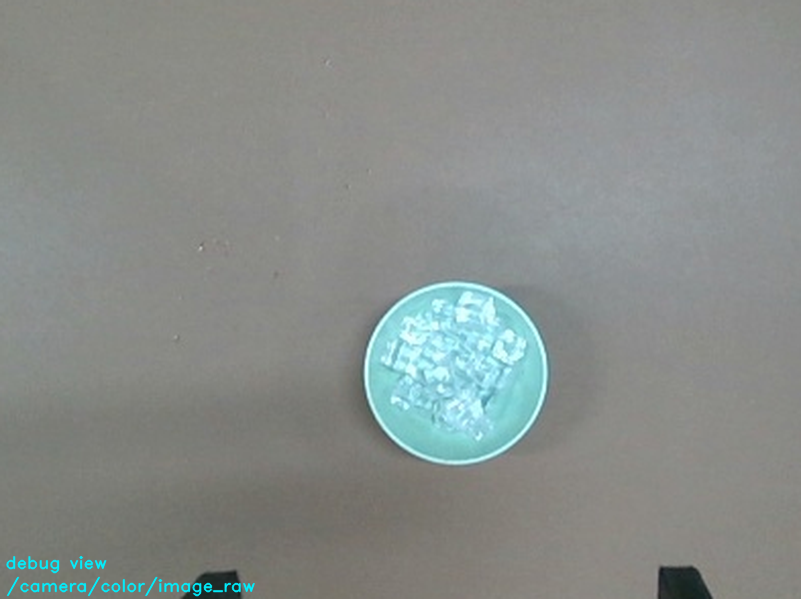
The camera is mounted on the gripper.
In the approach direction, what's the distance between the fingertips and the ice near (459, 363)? 44.3 cm from the fingertips.
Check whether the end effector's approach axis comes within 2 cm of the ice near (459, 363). nope
